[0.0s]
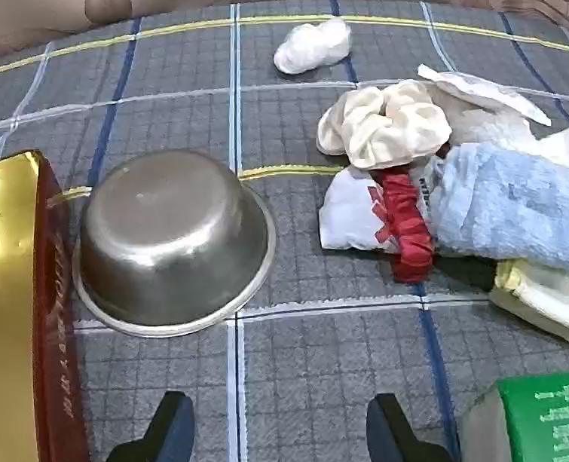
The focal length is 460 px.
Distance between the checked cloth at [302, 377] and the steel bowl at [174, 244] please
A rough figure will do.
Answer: approx. 92 millimeters
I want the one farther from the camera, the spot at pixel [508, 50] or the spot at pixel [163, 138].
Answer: the spot at pixel [508, 50]
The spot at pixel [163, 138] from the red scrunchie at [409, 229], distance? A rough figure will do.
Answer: approx. 199 millimeters
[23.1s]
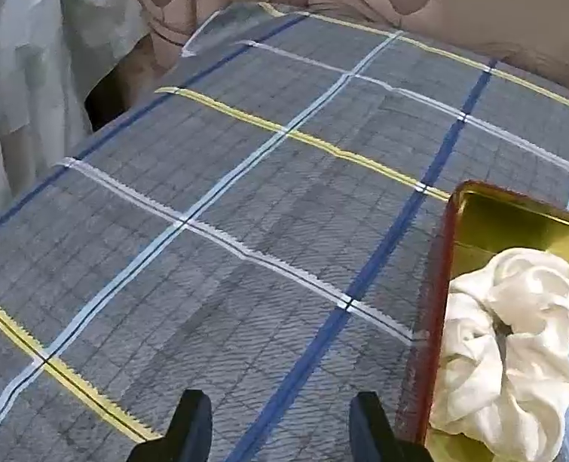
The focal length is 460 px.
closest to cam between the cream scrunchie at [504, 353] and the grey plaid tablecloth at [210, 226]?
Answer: the cream scrunchie
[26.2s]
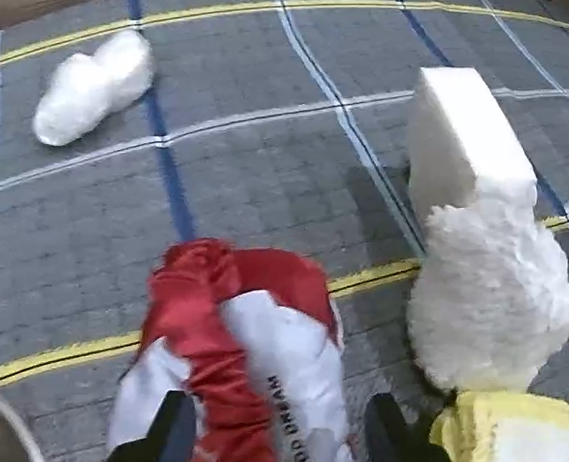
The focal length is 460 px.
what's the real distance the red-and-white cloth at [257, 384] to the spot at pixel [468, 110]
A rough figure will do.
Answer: approx. 130 millimeters
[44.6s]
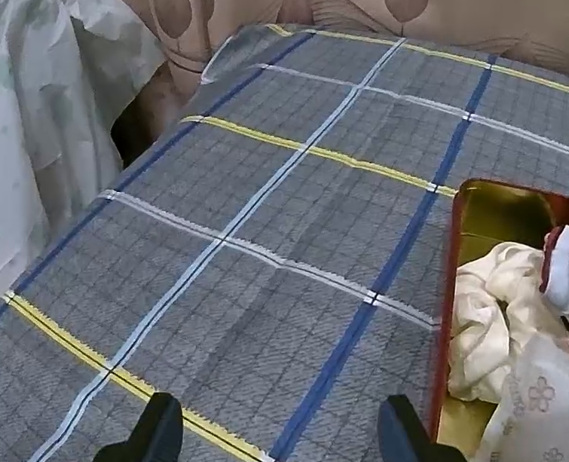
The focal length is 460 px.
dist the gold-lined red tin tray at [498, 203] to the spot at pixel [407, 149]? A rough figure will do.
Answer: approx. 110 millimeters
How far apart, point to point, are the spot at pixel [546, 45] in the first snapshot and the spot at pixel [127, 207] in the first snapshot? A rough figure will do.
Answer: approx. 494 millimeters
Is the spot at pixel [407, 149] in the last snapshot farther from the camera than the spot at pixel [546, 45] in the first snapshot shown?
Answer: no
